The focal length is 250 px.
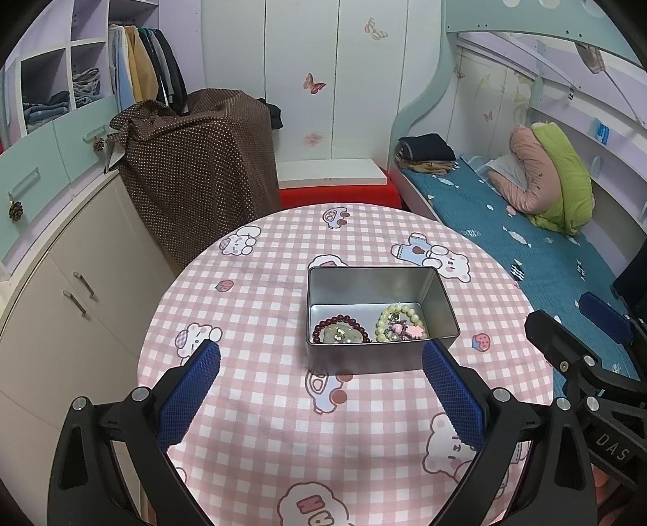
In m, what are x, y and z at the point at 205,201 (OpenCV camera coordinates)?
(-0.412, -0.218, 0.802)

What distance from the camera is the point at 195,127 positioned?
2.123 ft

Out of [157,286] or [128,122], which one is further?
[157,286]

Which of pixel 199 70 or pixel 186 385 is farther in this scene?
pixel 199 70

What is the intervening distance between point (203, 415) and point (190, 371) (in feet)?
0.623

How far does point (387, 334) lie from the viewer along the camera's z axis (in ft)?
0.911

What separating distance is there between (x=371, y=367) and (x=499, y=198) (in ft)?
4.756

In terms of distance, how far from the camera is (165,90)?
83.9 cm

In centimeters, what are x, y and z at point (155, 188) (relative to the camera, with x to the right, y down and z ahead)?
(-61.7, -27.8, 76.1)

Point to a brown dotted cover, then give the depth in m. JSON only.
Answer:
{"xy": [199, 168], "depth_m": 0.726}

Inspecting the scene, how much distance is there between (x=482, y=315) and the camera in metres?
0.299

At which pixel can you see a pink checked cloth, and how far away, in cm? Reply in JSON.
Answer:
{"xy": [260, 308], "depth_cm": 31.4}

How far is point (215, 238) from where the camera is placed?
889 millimetres

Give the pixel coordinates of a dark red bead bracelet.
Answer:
[340,331]

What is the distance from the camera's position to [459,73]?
1.117 m

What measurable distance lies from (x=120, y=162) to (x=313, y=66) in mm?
1110

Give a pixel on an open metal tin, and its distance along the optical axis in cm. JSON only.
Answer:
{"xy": [379, 283], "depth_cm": 28.7}

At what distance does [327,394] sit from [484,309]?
24.7 centimetres

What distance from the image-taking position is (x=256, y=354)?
26.6 centimetres

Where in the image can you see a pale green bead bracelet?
(400, 323)

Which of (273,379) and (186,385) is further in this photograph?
(273,379)

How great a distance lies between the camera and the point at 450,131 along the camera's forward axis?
1412mm
